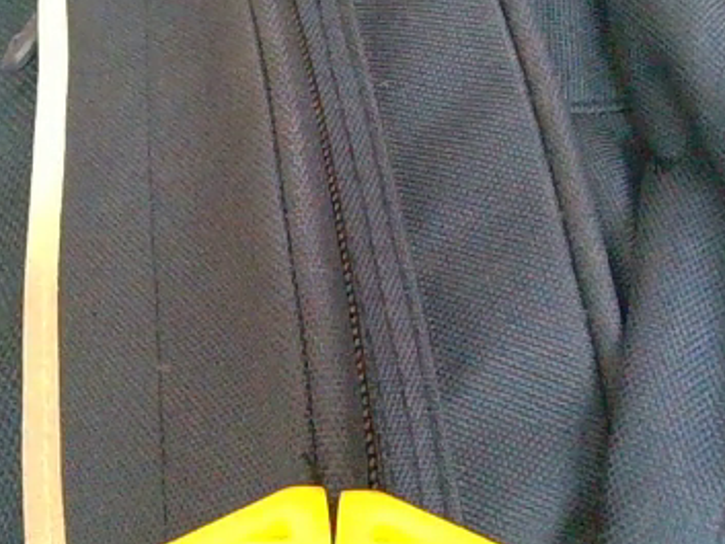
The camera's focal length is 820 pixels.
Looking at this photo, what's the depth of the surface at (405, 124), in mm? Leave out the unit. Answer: 164
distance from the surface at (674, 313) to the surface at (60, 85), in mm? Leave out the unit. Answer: 128
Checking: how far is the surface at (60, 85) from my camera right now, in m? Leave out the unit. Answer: 0.163
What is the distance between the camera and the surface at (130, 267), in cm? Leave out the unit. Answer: 14.2
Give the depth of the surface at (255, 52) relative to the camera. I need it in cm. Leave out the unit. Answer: 13.9
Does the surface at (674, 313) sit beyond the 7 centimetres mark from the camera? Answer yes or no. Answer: yes
